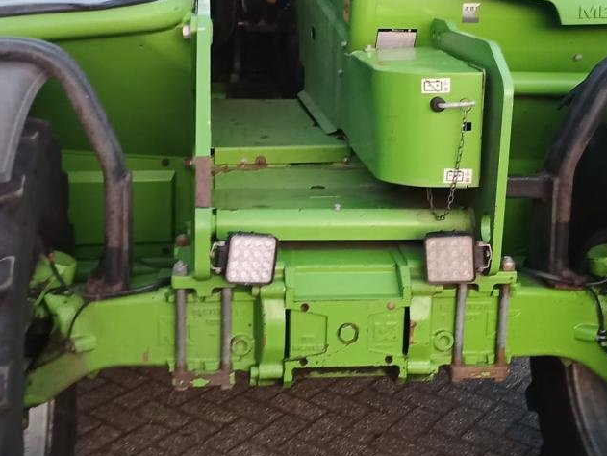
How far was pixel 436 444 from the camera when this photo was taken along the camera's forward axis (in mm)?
3593

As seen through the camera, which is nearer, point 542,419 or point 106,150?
point 106,150

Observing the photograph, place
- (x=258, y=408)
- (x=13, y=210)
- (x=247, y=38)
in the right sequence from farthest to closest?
1. (x=247, y=38)
2. (x=258, y=408)
3. (x=13, y=210)

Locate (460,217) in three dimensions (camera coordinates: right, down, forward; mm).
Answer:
(431, -29, 2631)

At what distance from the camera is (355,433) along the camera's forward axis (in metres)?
3.65

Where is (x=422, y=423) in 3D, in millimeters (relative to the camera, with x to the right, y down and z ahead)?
(456, 743, 3721)

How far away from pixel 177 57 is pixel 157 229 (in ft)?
1.97

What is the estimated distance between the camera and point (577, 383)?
10.3 ft

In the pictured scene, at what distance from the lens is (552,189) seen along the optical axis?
2621 mm

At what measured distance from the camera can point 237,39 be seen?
4.85 meters

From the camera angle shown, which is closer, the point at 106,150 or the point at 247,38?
the point at 106,150

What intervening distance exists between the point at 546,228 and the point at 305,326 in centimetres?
75

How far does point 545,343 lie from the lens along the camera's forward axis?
2672 mm

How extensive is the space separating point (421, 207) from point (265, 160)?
642mm

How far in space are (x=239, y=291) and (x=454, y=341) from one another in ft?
1.95

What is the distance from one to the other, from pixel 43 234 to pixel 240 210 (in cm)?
54

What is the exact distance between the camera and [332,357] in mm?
2538

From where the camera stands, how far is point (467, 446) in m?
3.59

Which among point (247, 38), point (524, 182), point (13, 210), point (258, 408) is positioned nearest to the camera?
point (13, 210)

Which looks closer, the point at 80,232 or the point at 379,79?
the point at 379,79

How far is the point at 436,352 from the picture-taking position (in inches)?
103

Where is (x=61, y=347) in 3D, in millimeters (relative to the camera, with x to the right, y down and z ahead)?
(-642, 315, 2587)

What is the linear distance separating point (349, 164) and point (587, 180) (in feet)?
2.47
